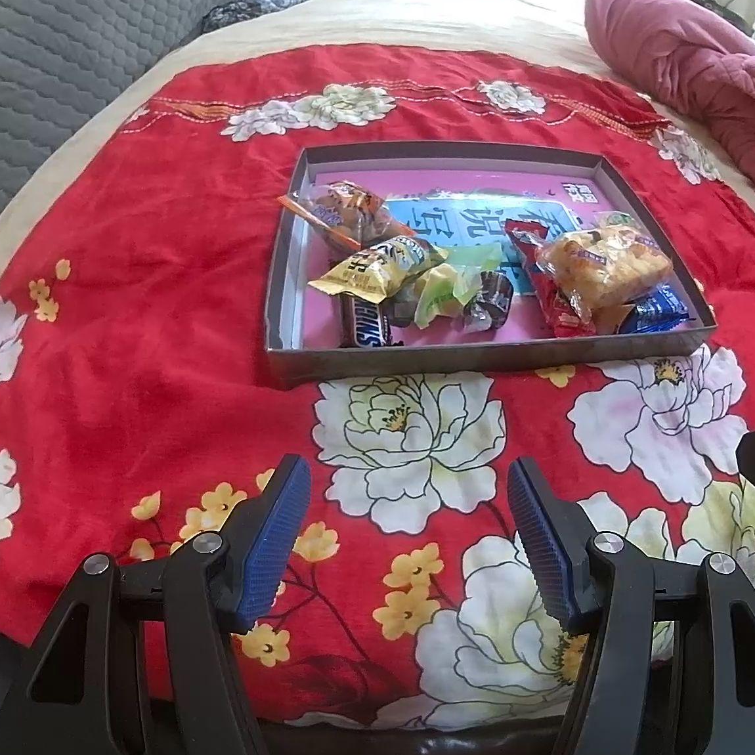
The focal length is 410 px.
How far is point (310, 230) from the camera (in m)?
0.295
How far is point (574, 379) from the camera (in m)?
0.234
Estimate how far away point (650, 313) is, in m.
0.238
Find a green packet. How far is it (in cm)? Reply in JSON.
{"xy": [448, 285], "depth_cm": 23.2}
